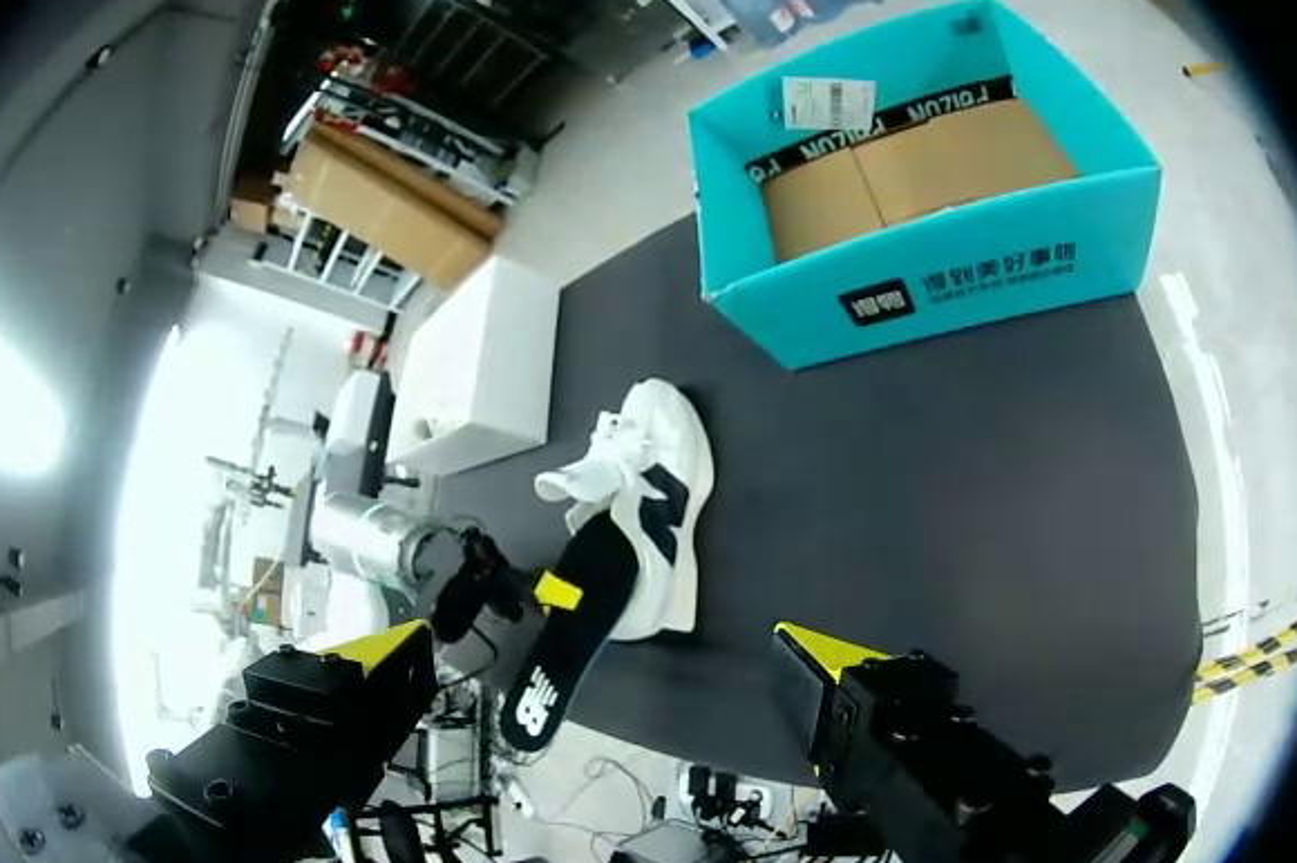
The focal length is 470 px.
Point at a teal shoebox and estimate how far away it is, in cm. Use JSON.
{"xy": [893, 233], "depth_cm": 24.1}
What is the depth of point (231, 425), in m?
3.594
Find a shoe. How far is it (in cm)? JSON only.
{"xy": [642, 472], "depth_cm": 48.3}
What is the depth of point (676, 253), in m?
0.621
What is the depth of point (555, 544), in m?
0.672
